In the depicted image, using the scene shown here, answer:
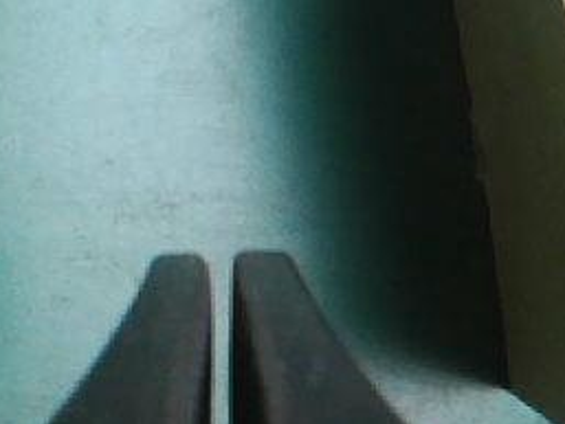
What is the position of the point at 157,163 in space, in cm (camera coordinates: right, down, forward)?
(-3.4, -1.3, 29.7)

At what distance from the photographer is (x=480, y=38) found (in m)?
0.305

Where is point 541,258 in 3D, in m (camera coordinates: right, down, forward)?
(0.066, 0.011, 0.286)

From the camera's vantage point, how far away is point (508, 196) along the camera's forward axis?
305 millimetres

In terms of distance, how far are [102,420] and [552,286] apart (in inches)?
8.38

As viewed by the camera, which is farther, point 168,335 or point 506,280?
point 506,280

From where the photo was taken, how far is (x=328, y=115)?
31.3 cm

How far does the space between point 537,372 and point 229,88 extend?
0.367ft

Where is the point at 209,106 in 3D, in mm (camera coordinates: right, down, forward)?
(-20, -29, 302)

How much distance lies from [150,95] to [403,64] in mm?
77

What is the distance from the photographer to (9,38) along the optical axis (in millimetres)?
284

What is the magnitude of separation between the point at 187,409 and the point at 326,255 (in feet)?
0.738

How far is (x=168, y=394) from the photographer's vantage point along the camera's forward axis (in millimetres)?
89

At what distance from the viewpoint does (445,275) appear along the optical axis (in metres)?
0.324

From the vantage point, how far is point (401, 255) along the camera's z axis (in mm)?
320

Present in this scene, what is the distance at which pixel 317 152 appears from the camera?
1.023 feet

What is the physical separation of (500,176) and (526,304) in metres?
0.035

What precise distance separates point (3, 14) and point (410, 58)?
119 millimetres

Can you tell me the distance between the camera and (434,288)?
12.70 inches

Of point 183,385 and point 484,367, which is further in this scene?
point 484,367
